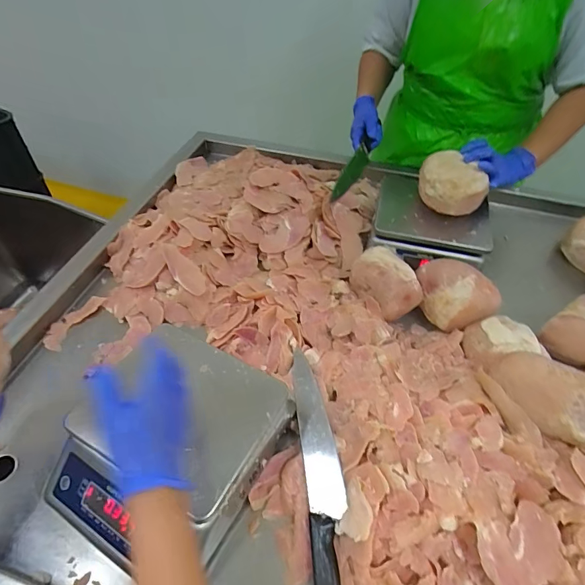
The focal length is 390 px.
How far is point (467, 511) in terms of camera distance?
462 mm

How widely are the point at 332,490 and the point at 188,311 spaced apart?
15.46 inches

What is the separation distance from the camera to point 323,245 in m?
0.819

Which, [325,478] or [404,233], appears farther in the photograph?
[404,233]

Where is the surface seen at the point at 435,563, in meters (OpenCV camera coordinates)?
(0.168, 0.318, 0.453)

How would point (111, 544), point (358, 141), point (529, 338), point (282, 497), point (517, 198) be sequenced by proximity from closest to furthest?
point (111, 544), point (282, 497), point (529, 338), point (358, 141), point (517, 198)

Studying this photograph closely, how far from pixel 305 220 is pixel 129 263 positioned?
370 mm

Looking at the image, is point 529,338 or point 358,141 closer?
point 529,338

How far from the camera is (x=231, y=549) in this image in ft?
1.618

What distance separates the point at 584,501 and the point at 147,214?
0.879m

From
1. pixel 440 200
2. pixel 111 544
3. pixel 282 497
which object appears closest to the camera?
pixel 111 544

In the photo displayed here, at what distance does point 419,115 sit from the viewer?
0.963 metres

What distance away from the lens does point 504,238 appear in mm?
914

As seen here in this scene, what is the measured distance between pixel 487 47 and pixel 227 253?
670 millimetres

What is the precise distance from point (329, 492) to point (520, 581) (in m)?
0.226

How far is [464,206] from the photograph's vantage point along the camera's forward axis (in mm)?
742

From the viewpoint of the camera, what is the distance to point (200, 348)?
1.772 ft

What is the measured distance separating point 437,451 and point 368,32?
951 millimetres

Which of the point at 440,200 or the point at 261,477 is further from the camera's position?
the point at 440,200

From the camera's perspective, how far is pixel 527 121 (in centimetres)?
89.9

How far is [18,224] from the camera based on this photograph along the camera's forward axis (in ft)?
4.184

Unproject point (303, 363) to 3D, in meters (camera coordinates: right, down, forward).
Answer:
(0.017, 0.113, 0.611)

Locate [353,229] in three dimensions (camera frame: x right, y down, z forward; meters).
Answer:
(0.135, -0.138, 0.850)
